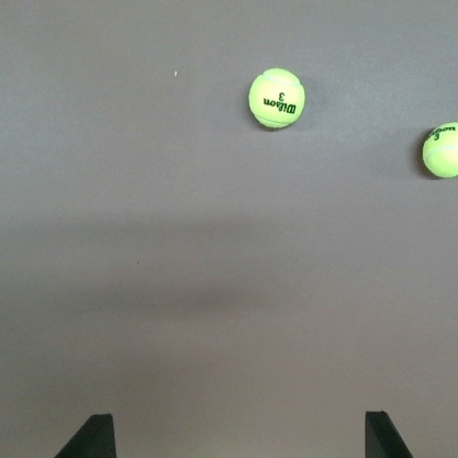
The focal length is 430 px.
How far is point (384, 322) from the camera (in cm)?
62.5
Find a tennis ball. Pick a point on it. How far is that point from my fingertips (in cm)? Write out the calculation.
Where the fingertips would meet: pixel (240, 420), depth: about 16.4 cm
Tennis ball: pixel (277, 93), depth: about 49.6 cm
Ahead = object depth - fingertip depth = 49.6 - 16.4 = 33.2 cm
Right of the fingertips: about 2.1 cm
Down from the fingertips: about -26.0 cm
Straight-line distance = sqrt(ahead^2 + right^2 + down^2) = sqrt(33.2^2 + 2.1^2 + (-26.0)^2) = 42.2 cm
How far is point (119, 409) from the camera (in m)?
0.673
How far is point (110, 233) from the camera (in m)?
0.602
